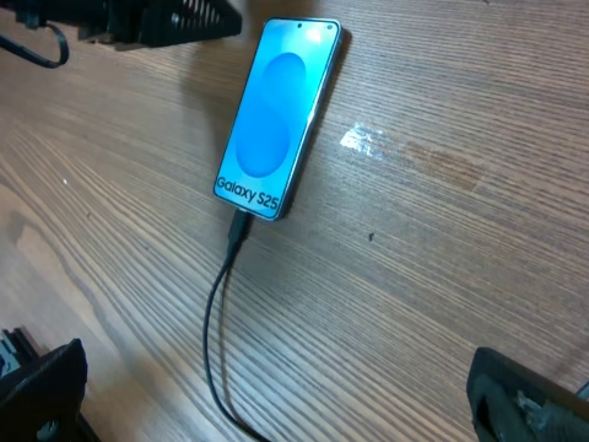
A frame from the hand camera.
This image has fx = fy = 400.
The spot at pixel column 491, row 323 vs the spot at pixel column 195, row 49: is the first one farther from the camera? Answer yes or no.

no

The spot at pixel column 257, row 216 vs the spot at pixel column 152, row 120: is the first one farther from the camera? Answer yes or no.

no

The spot at pixel column 588, row 122 vs the spot at pixel column 248, row 338: is the first one farther from the camera? Answer yes or no.

no

